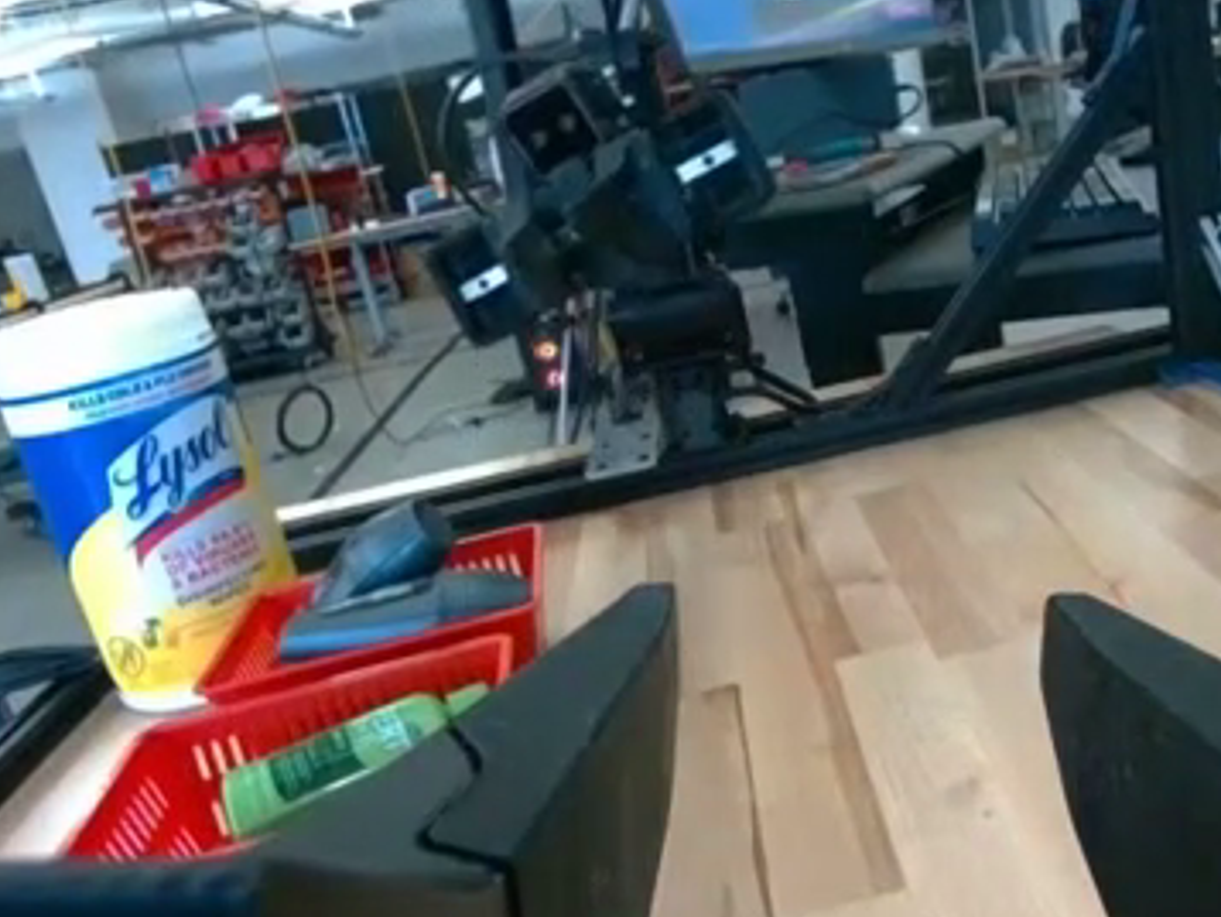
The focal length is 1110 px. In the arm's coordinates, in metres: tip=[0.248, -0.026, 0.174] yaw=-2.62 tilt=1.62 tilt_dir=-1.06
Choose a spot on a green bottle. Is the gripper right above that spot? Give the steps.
Green bottle: pixel (285, 778)
Spot straight below the gripper: below the picture
Gap right in the picture: about -0.213 m
Gap up in the picture: about 0.244 m
Picture right, in the arm's axes = (cos(yaw), sin(yaw)) = (cos(-2.62), sin(-2.62)) = (-0.867, -0.498)
Picture up, in the arm's axes = (-sin(yaw), cos(yaw)) = (0.498, -0.867)
Move = gap right * picture right + gap up * picture up = -0.213 * (-0.867, -0.498) + 0.244 * (0.498, -0.867) = (0.306, -0.105) m
Target = tip + move = (0.248, -0.026) + (0.306, -0.105) = (0.554, -0.131) m
Distance to move = sqrt(0.306^2 + (-0.105)^2) = 0.324 m
Lined up (within 0.02 m)? 0.324 >= 0.02, so no
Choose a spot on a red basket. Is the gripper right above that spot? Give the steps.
Red basket: pixel (155, 819)
Spot straight below the gripper: below the picture
Gap right in the picture: about -0.280 m
Gap up in the picture: about 0.261 m
Picture right, in the arm's axes = (cos(yaw), sin(yaw)) = (cos(-2.62), sin(-2.62)) = (-0.867, -0.498)
Picture up, in the arm's axes = (-sin(yaw), cos(yaw)) = (0.498, -0.867)
Move = gap right * picture right + gap up * picture up = -0.280 * (-0.867, -0.498) + 0.261 * (0.498, -0.867) = (0.373, -0.087) m
Target = tip + move = (0.248, -0.026) + (0.373, -0.087) = (0.621, -0.113) m
Distance to move = sqrt(0.373^2 + (-0.087)^2) = 0.383 m
Lined up (within 0.02 m)? 0.383 >= 0.02, so no
